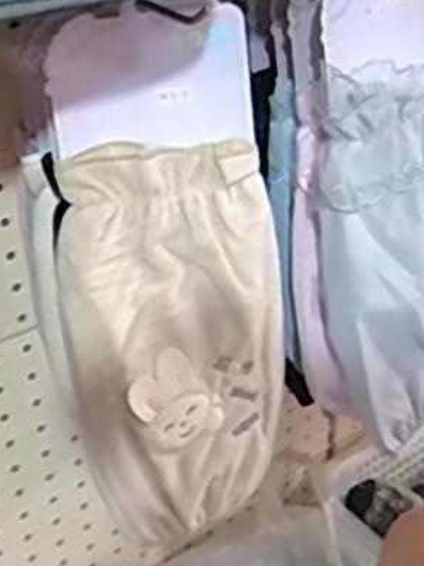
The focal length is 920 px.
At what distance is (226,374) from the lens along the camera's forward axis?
22.76 inches

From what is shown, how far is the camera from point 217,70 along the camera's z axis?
51.8cm

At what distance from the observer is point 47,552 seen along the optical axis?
75.8 cm

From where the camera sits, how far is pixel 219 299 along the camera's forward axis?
555 mm

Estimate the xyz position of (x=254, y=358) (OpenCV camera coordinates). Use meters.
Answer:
(0.027, 0.047, 0.582)

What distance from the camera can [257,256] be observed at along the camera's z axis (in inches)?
21.92

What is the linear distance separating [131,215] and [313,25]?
0.525 feet

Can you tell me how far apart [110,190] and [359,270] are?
17.1 cm

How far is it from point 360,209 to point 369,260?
34mm

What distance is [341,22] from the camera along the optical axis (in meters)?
0.534

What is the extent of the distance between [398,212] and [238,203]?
4.37 inches

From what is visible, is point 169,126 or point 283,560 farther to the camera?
point 283,560

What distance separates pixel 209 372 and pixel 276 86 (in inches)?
7.22

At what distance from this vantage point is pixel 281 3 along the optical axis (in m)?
0.547

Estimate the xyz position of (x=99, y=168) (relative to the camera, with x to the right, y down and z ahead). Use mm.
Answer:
(-58, -60, 494)

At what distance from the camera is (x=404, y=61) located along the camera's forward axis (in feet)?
1.898

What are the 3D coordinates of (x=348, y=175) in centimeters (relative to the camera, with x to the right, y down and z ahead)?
(8.4, -6.6, 56.0)

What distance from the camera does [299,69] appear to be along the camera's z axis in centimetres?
56.2

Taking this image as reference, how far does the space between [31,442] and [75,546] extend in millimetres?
129
